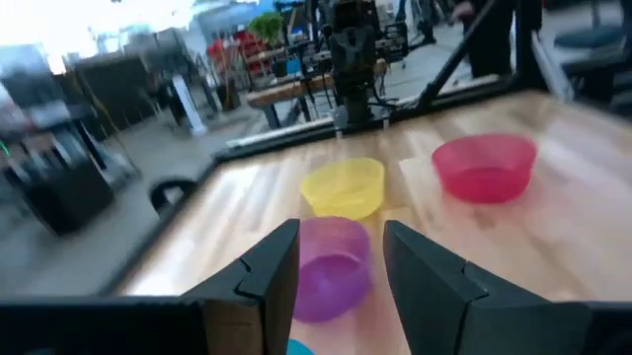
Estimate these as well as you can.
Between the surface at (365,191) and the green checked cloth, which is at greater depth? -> This image doesn't seem to have a green checked cloth in it.
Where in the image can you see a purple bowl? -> (331,266)
